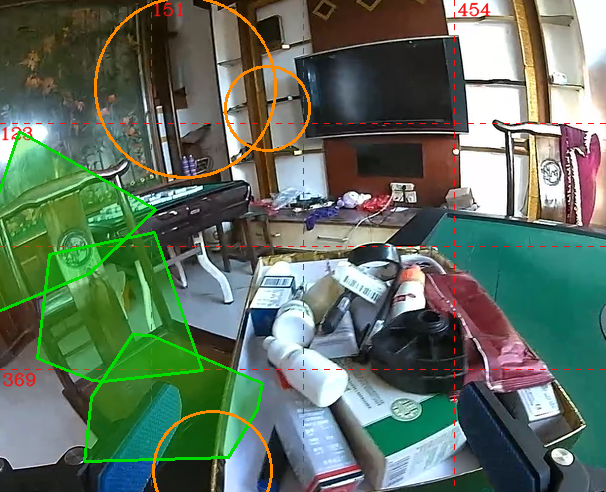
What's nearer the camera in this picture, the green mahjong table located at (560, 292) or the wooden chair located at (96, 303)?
the green mahjong table

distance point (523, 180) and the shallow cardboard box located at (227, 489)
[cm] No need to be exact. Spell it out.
two hundred thirty-four centimetres

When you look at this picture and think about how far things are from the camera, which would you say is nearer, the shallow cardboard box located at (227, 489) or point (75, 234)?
the shallow cardboard box located at (227, 489)

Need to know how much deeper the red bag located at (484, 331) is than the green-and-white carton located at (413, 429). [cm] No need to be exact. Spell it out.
six centimetres

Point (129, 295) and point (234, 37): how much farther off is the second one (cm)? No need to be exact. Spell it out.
thirty-six centimetres

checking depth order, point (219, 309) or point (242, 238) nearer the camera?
point (219, 309)

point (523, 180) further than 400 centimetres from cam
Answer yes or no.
no

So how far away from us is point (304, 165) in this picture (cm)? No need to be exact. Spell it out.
two hundred seventy-seven centimetres

